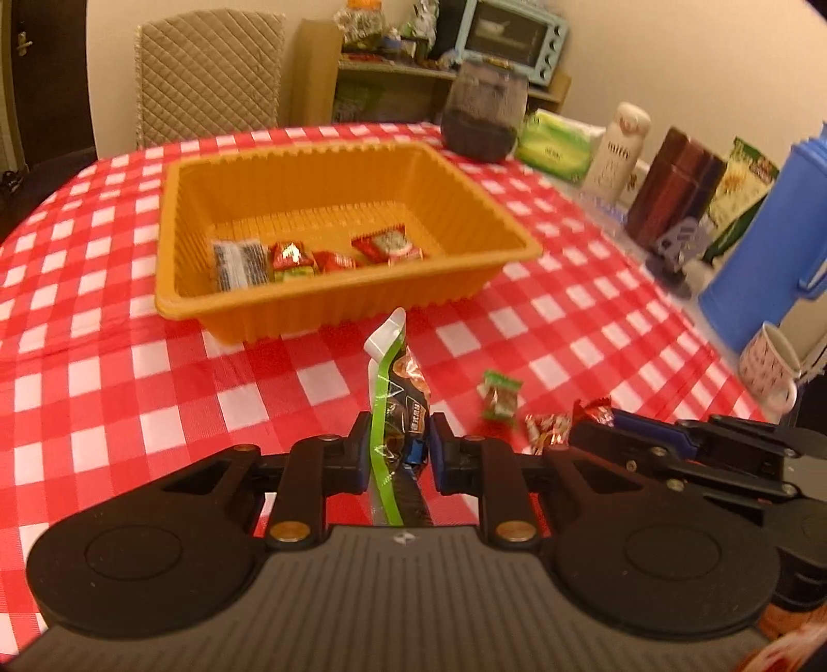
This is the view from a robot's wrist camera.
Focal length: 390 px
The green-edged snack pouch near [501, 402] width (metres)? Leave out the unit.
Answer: 0.024
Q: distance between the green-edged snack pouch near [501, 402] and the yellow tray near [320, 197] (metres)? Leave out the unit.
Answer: 0.276
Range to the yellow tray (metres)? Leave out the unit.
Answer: 0.384
